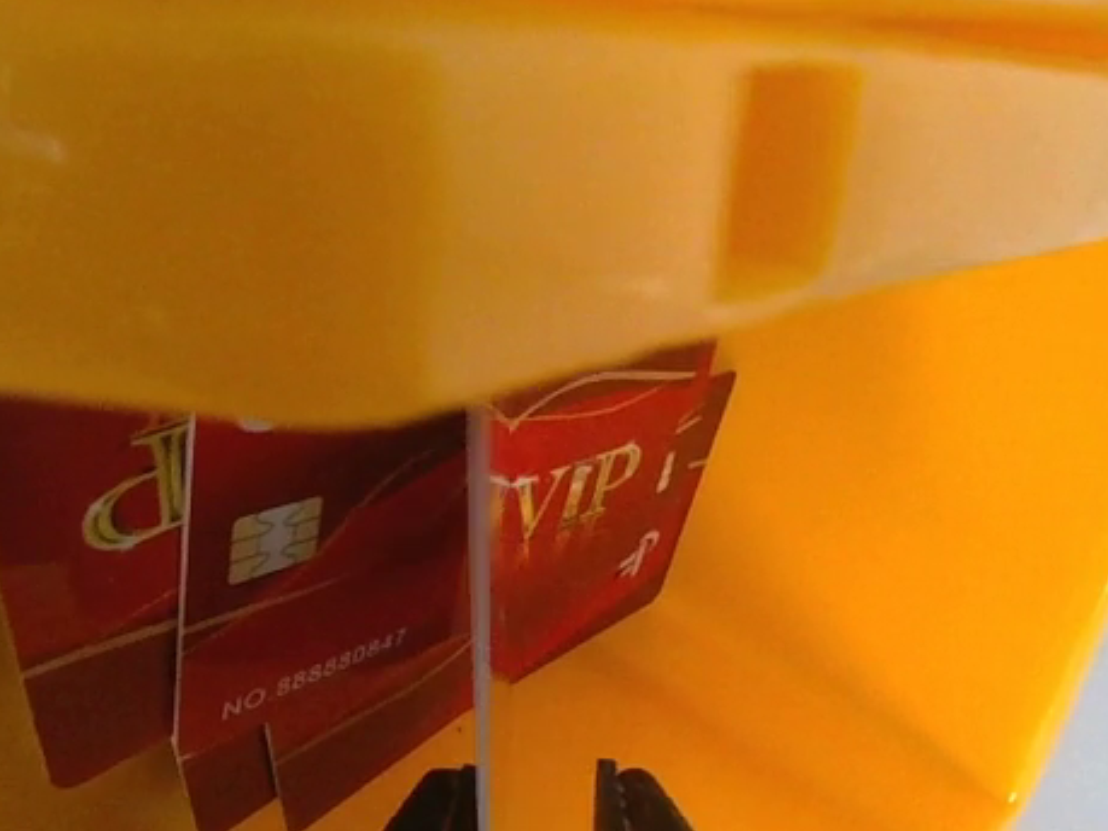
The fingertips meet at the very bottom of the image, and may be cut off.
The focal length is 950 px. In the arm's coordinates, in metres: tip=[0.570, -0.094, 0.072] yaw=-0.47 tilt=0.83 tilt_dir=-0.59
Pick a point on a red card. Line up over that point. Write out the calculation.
Red card: pixel (80, 486)
Going straight down, the gripper lands at: (327, 660)
Offset right in the picture ≈ -0.023 m
Offset up in the picture ≈ 0.037 m
Picture right, in the arm's axes = (cos(yaw), sin(yaw)) = (cos(-0.47), sin(-0.47)) = (0.892, -0.453)
Picture up, in the arm's axes = (-sin(yaw), cos(yaw)) = (0.453, 0.892)
Move = offset right × picture right + offset up × picture up = -0.023 × (0.892, -0.453) + 0.037 × (0.453, 0.892) = (-0.004, 0.043) m
Goal = tip + move = (0.570, -0.094) + (-0.004, 0.043) = (0.566, -0.051) m
Distance to move = √((-0.004)² + 0.043²) = 0.043 m
Lined up to begin with (within 0.02 m)? 0.043 ≥ 0.02, so no
